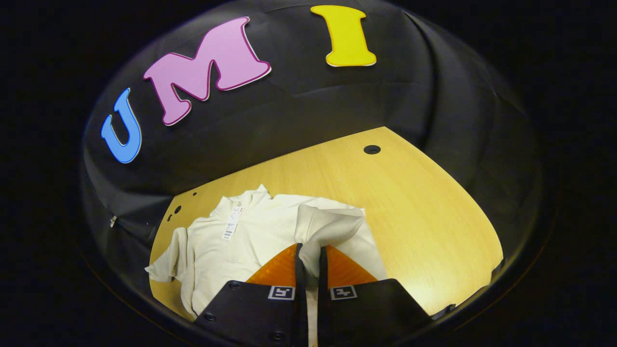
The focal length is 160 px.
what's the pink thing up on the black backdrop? it's a big letter m.
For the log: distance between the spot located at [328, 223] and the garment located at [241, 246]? approximately 26.5 cm
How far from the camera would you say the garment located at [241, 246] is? approximately 29.6 cm
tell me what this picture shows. a gripper with orange fingers is at a cream long-sleeved garment lying on a light wood table, with colorful letters on a black backdrop behind it.
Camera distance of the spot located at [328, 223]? approximately 14.1 cm
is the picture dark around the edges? yes, the corners and edges are black around a rounded wide-angle view.
